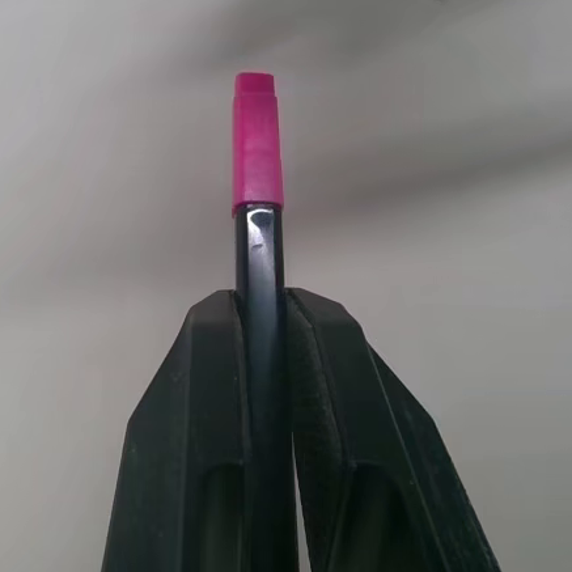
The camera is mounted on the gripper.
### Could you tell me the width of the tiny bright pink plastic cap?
1.0 centimetres

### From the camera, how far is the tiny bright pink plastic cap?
10.6 centimetres

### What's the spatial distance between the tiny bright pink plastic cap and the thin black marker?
2.3 centimetres

